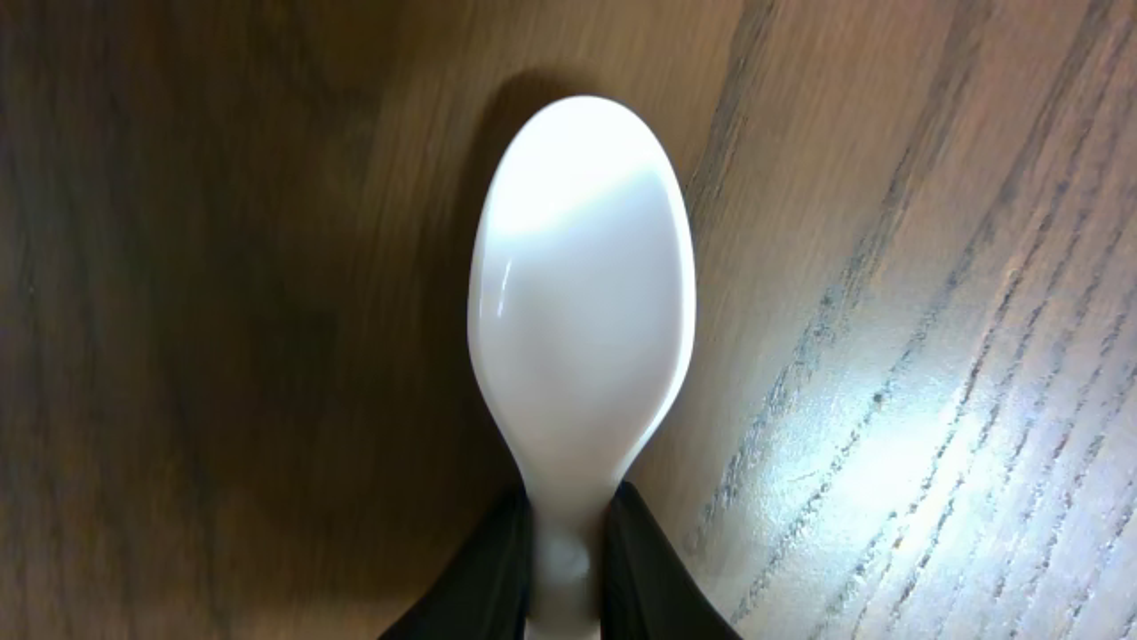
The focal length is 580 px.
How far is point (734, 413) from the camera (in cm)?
9.1
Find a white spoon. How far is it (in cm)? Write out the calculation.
Pixel: (581, 278)
Edges: (473, 366), (686, 366)
Size in pixels = 686 - 473 = 213 px
Actual size ≈ 3.2 cm
Distance from the camera = focal length × actual size / size in pixels = 580 × 3.2 / 213 = 8.7 cm
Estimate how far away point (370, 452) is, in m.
0.099
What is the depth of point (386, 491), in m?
0.100
